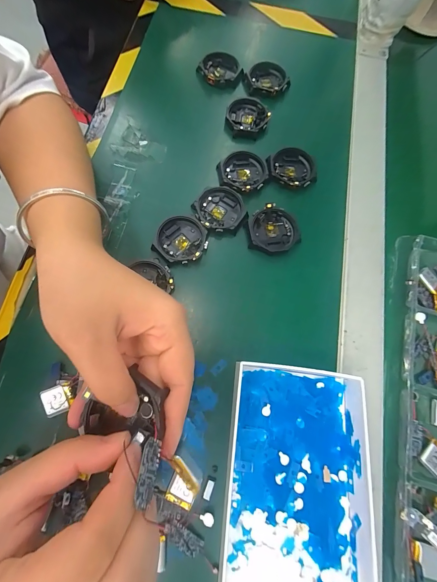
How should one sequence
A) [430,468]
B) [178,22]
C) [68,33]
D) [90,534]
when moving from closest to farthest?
[90,534]
[430,468]
[178,22]
[68,33]

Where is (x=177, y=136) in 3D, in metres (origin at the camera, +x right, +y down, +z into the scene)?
(-0.091, -0.337, 0.547)

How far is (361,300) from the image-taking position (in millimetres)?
269

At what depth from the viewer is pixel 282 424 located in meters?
0.224

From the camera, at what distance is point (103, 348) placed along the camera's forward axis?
0.428ft

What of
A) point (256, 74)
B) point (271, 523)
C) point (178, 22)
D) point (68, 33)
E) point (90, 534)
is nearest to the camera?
point (90, 534)

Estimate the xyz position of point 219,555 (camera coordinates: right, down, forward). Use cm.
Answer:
(0.0, 18.7, 19.8)

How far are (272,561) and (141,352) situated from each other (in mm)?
175

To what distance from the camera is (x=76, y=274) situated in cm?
14.5

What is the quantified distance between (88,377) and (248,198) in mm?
232

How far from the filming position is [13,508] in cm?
11.6

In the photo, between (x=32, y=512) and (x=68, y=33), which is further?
(x=68, y=33)

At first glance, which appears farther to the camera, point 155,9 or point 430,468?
point 155,9

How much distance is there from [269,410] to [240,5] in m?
0.525

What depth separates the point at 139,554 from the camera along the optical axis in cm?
11.4

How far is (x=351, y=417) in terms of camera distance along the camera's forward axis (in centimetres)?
22.6

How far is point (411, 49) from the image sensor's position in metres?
0.409

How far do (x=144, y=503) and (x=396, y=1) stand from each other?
0.536 meters

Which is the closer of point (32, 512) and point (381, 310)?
point (32, 512)

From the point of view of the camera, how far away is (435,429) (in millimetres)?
243

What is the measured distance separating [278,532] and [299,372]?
0.113 metres

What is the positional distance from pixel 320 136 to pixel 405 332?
312mm

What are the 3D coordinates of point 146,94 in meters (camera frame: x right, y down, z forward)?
(-0.143, -0.387, 0.484)
